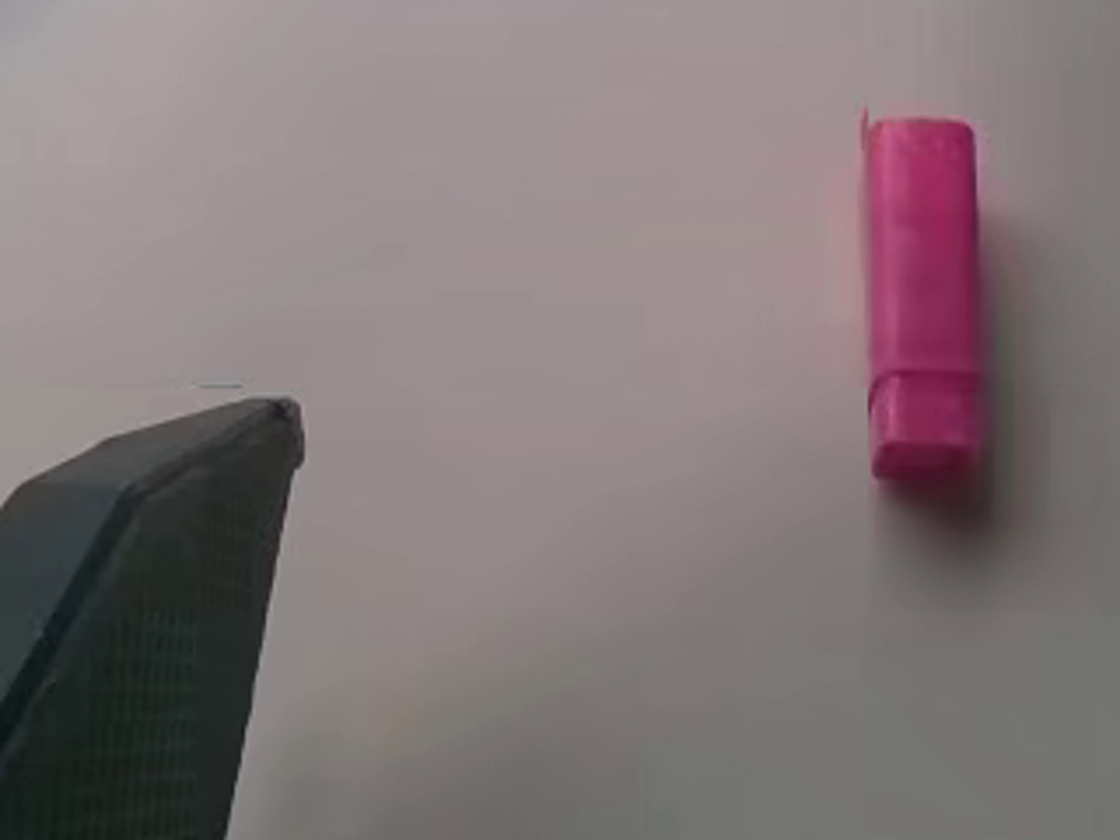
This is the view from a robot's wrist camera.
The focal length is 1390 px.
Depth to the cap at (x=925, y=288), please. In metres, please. 0.120 metres
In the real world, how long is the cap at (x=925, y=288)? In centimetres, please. 3.5 centimetres
